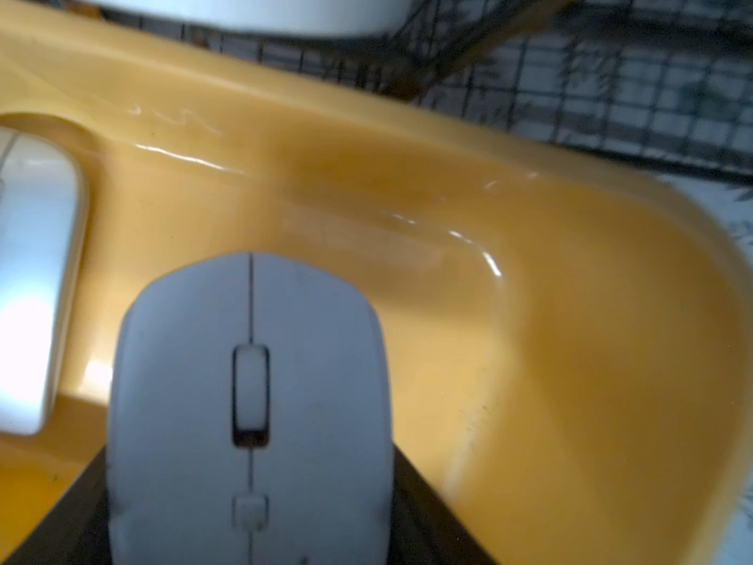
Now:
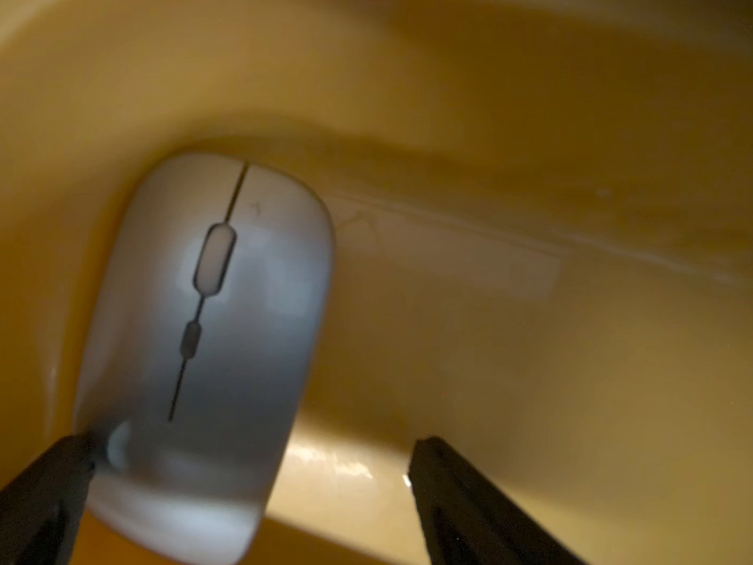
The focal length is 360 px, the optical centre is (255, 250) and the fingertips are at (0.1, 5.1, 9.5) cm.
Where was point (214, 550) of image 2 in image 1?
[20, 418]
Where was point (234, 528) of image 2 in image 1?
[30, 399]
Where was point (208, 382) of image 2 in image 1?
out of view
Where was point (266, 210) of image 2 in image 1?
[27, 164]
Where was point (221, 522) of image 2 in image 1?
[18, 394]
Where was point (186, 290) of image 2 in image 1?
out of view
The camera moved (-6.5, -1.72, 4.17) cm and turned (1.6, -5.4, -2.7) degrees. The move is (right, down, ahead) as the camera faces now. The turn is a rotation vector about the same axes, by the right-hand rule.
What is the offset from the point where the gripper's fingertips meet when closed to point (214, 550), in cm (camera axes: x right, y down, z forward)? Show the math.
Match in image 1: (20, 418)
Lens distortion: small
With the camera's turn undone = (20, 418) rotated by (-1.6, 5.4, 2.7) degrees = (56, 411)
Disparity in x = 56 - 214 = -158 px
Pixels from centre = 56 - 255 = -199 px
Depth = (focal length × move right - pixels from centre × move ahead) / disparity = (360 × (-6.5) - (-199) × 4.17) / (-158) = (-2340 - (-829.83)) / (-158) = -1510.17 / (-158) = 9.6 cm
Right of the camera ≈ -1.1 cm
Down from the camera ≈ 7.4 cm
From the fingertips = (right, down, depth) - fingertips = (-1.1, 7.4, 9.6) - (0.1, 5.1, 9.5) = (-1.2, 2.3, 0.1) cm
Would closing now pinch that exact spot? no
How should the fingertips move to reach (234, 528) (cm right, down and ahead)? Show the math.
Match in image 1: (30, 399)
Lens distortion: small
With the camera's turn undone = (30, 399) rotated by (-1.6, 5.4, 2.7) degrees = (66, 393)
Disparity in x = 66 - 234 = -168 px
Pixels from centre = 66 - 255 = -189 px
Depth = (focal length × move right - pixels from centre × move ahead) / disparity = (360 × (-6.5) - (-189) × 4.17) / (-168) = (-2340 - (-788.13)) / (-168) = -1551.87 / (-168) = 9.2 cm
Right of the camera ≈ -0.5 cm
Down from the camera ≈ 6.7 cm
From the fingertips = (right, down, depth) - fingertips = (-0.5, 6.7, 9.2) - (0.1, 5.1, 9.5) = (-0.6, 1.6, -0.3) cm
Would closing now pinch that exact spot? maybe
